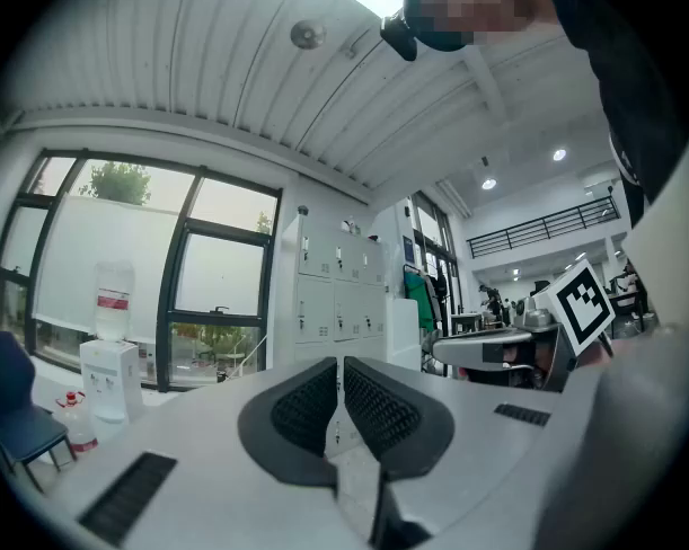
- What's the depth to the point at x=359, y=285? Use centimeters. Reply in plain English.
- The picture puts the point at x=359, y=285 at a depth of 149 centimetres.
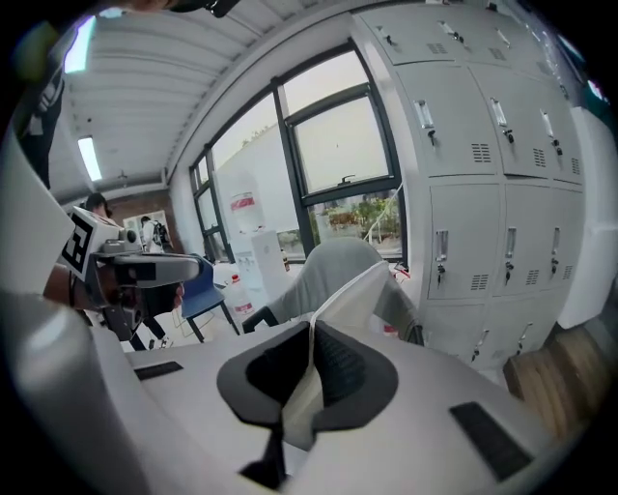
- What's the depth to the point at x=208, y=242? Use centimeters. Reply in plain English.
- The picture puts the point at x=208, y=242 at a depth of 290 centimetres.
